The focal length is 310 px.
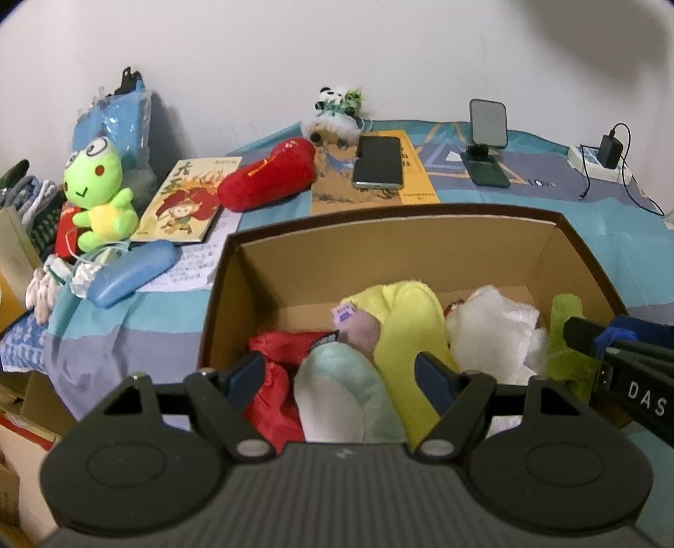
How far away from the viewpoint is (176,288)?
0.368 metres

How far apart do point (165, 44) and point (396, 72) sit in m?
0.443

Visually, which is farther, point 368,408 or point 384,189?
point 384,189

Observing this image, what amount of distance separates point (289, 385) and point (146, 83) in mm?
640

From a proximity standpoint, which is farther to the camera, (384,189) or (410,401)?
(384,189)

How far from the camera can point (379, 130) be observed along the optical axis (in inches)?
22.02

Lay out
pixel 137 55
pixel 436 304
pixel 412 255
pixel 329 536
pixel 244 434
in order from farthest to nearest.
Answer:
pixel 137 55 > pixel 412 255 > pixel 436 304 > pixel 244 434 > pixel 329 536

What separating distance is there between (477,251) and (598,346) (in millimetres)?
188

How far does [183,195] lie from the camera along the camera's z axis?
457 mm

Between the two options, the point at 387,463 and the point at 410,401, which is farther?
the point at 410,401

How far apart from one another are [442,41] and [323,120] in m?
0.264

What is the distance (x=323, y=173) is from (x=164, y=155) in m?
0.411

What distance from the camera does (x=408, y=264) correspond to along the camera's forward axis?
29.8 centimetres

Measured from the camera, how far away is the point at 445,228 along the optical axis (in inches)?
10.73

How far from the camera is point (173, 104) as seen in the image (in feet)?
1.616

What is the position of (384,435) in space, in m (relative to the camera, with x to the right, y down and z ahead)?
(0.020, 0.086, 0.158)

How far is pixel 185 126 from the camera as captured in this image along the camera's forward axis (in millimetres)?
536

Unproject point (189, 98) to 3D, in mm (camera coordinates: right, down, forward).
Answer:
(-314, -362, 487)

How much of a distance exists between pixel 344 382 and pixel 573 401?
0.439ft

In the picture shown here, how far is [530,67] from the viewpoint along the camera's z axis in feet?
1.378

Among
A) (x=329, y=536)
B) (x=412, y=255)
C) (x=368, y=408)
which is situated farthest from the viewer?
(x=412, y=255)

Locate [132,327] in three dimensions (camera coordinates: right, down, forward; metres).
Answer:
(-0.271, 0.060, 0.324)

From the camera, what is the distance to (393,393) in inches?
7.25
